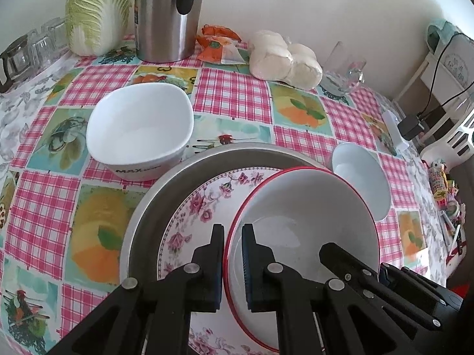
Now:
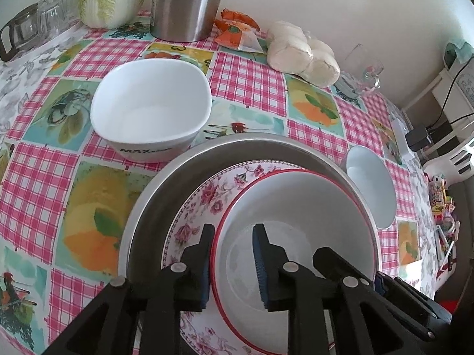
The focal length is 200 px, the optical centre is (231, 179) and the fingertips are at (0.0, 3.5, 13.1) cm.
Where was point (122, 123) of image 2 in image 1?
[115, 146]
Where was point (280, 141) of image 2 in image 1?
[264, 148]
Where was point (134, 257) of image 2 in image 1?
[132, 266]
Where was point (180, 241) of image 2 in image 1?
[173, 248]
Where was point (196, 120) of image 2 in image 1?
[180, 137]
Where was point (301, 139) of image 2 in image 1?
[289, 144]
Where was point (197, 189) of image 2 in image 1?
[185, 200]
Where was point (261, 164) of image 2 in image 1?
[244, 172]
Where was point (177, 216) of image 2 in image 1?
[168, 226]
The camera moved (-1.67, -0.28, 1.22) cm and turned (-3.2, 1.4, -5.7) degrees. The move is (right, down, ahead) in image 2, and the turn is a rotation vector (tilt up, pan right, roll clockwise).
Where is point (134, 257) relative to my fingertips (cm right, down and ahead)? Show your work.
In image 1: (132, 266)
Lens distortion: too large to triangulate
Depth by eye ~ 11.1 cm
Right of the camera ~ -6.3 cm
Down from the camera ~ 5.1 cm
From the fingertips = (right, down, depth) - fingertips = (-6.3, 5.1, 11.1) - (0.0, 3.5, 13.1) = (-6.3, 1.6, -2.0) cm
Would closing now pinch that exact spot? no
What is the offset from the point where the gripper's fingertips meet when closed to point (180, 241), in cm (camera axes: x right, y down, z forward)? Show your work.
In image 1: (173, 248)
Lens distortion: too large to triangulate
Depth by eye ~ 13.1 cm
Right of the camera ~ -3.6 cm
Down from the camera ~ 4.3 cm
From the fingertips = (right, down, depth) - fingertips = (-3.6, 4.3, 13.1) - (0.0, 3.5, 13.1) = (-3.6, 0.8, 0.0) cm
Would closing now pinch that exact spot? maybe
